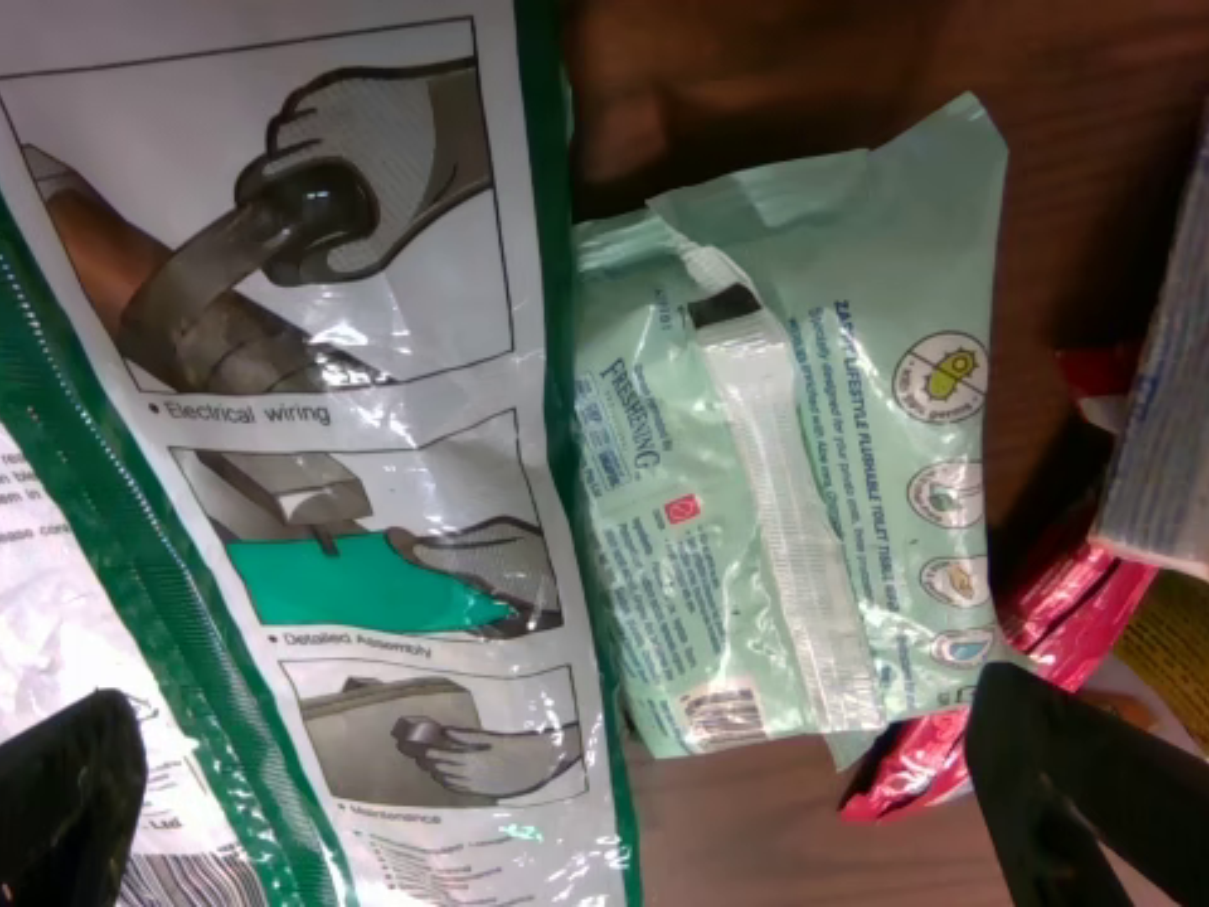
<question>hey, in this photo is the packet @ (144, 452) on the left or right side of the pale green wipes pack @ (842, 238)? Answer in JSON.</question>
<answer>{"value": "left"}</answer>
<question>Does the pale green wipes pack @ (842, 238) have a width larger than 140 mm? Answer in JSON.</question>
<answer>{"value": false}</answer>
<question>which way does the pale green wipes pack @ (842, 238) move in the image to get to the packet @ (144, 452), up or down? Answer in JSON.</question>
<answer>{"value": "down"}</answer>
